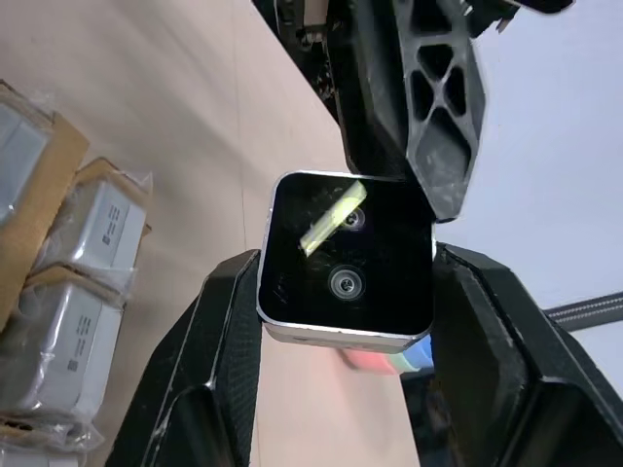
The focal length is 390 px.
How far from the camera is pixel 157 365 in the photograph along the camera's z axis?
63 mm

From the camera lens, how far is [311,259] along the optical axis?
9.8 cm

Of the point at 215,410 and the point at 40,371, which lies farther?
the point at 40,371

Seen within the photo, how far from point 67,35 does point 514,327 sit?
10.75 inches

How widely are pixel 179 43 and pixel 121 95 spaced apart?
0.12 m

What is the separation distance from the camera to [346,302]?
93mm

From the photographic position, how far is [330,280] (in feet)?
0.31

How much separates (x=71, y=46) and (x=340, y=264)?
8.98 inches

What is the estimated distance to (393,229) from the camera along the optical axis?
99mm

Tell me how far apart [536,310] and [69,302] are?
0.13m

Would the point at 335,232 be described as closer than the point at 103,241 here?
Yes

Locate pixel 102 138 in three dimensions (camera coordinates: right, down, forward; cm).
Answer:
(-11.7, -5.3, 21.9)

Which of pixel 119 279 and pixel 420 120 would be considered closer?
pixel 420 120

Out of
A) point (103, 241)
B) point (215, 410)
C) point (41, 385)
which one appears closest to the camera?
point (215, 410)

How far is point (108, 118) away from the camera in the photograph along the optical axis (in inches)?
9.06

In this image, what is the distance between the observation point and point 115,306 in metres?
0.14

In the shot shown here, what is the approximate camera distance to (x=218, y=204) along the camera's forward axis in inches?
11.69

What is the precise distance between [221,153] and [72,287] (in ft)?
0.73

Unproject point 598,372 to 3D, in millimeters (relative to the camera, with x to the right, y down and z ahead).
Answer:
(45, 22, 59)

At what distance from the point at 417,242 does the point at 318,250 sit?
0.98 inches

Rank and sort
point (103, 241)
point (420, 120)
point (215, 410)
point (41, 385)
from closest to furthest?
point (215, 410) → point (420, 120) → point (41, 385) → point (103, 241)

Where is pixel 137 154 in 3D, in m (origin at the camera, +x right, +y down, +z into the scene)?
(-0.106, -0.049, 0.240)

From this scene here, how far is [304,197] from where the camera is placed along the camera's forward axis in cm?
10.4
